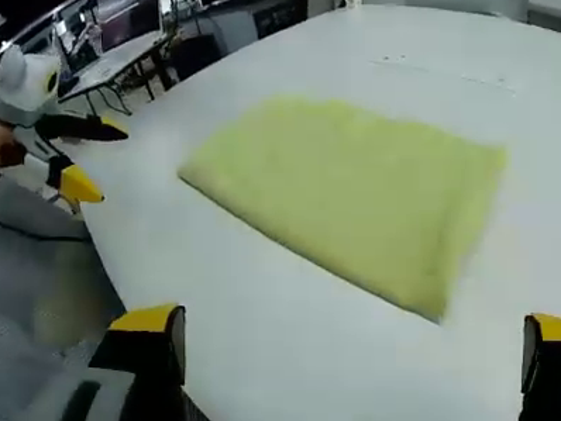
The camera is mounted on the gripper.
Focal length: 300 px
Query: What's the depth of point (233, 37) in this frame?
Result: 2195 mm
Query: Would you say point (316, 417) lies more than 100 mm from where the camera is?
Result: yep
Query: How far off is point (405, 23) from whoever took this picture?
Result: 683 mm
